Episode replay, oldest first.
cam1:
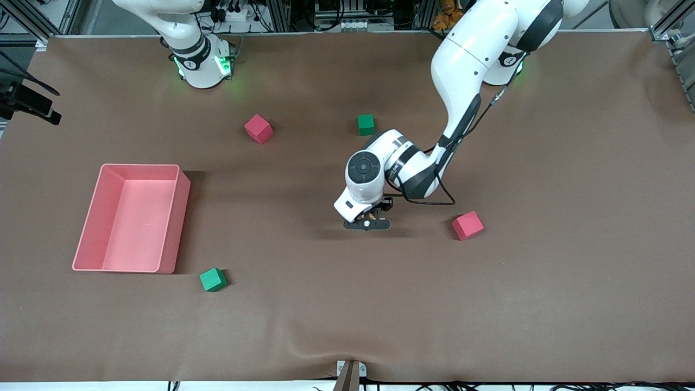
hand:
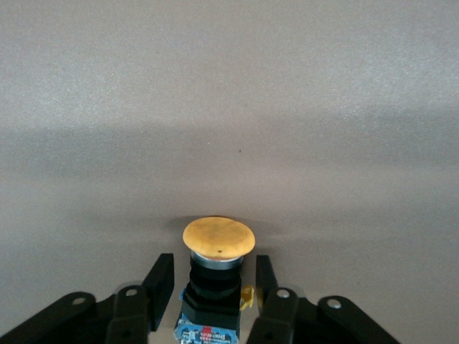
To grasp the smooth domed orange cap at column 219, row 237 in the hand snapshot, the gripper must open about 1.5 in.
